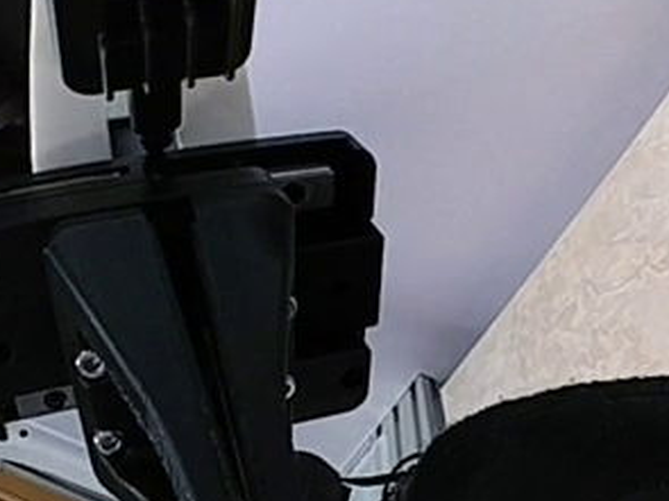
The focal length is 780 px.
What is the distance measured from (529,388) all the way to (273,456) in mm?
446

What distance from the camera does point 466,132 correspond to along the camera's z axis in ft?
2.02

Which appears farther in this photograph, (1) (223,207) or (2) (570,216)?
(2) (570,216)

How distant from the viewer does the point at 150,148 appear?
16.5cm

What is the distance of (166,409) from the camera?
120mm

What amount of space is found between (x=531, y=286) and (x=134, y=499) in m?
0.50

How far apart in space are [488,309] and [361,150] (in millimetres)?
526

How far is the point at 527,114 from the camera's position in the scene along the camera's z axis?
608 mm

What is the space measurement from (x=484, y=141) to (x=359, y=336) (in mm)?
460

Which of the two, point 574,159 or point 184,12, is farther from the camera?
point 574,159

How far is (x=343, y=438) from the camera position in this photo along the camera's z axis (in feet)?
2.51

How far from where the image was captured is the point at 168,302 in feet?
0.43

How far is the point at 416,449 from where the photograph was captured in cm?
64.2

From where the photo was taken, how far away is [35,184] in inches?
6.14

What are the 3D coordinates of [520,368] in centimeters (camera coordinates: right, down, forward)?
(13.8, 8.6, 55.9)

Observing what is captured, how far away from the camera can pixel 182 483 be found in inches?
4.52

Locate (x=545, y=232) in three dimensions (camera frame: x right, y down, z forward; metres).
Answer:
(0.181, -0.018, 0.652)

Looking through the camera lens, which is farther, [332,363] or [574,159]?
[574,159]

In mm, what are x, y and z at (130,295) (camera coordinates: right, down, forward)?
(-36, 7, 132)

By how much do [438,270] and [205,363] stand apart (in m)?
0.55

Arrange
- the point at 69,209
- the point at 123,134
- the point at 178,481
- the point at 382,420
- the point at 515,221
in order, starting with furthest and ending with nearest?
the point at 382,420, the point at 515,221, the point at 123,134, the point at 69,209, the point at 178,481

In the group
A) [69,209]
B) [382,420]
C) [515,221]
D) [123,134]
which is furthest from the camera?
[382,420]

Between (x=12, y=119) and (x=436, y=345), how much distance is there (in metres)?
0.55
